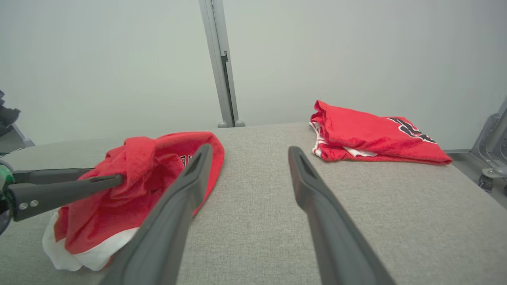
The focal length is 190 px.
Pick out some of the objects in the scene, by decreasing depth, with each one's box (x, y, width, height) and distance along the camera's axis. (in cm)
1. folded red shirt: [310, 100, 142, 65]; 32.7 cm
2. folded red shirt: [43, 132, 182, 139]; 19.0 cm

